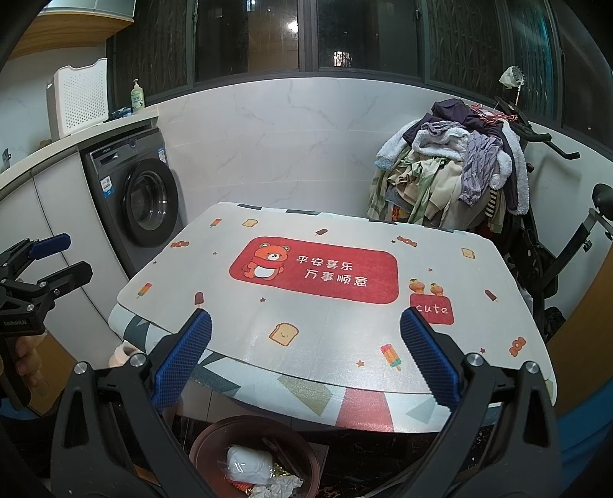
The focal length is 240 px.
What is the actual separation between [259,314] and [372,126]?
3.799 ft

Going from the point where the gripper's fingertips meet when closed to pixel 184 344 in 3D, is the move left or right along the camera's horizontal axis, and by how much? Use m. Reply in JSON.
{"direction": "left", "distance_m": 0.050}

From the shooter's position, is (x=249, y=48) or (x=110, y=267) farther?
(x=249, y=48)

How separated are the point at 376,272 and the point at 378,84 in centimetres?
107.6

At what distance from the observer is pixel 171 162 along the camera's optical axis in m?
1.25

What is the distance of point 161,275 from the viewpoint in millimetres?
508

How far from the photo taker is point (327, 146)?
1223 mm

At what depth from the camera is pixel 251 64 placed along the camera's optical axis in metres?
1.08

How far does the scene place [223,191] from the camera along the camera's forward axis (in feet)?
4.53

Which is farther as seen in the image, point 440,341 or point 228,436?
point 228,436

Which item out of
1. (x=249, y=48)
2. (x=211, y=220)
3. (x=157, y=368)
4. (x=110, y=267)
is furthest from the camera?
(x=249, y=48)

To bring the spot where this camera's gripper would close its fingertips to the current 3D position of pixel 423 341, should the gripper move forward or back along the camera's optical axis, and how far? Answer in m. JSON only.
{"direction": "back", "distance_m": 0.047}

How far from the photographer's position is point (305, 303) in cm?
44.3

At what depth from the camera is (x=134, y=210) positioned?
1022mm

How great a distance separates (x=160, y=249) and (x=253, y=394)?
1162 millimetres

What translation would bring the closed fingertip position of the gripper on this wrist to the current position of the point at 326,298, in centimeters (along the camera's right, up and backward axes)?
(3.8, -6.8, -32.4)

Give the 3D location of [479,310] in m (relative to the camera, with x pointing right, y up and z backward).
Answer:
(0.365, -0.137, -0.385)

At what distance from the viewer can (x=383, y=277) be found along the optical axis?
494mm

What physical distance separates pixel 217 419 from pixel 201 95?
1.53 m

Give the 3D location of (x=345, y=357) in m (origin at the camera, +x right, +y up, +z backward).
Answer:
(0.062, -0.179, -0.342)

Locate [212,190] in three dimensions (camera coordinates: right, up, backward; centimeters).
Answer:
(-58.8, 34.2, -137.2)

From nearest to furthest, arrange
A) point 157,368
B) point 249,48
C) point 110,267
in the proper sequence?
point 157,368
point 110,267
point 249,48

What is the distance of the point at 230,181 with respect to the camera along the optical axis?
1.34 meters

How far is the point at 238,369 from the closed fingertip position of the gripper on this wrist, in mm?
281

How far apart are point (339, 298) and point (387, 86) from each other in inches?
46.21

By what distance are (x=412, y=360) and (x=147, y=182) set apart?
1.42 metres

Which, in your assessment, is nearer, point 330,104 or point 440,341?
point 440,341
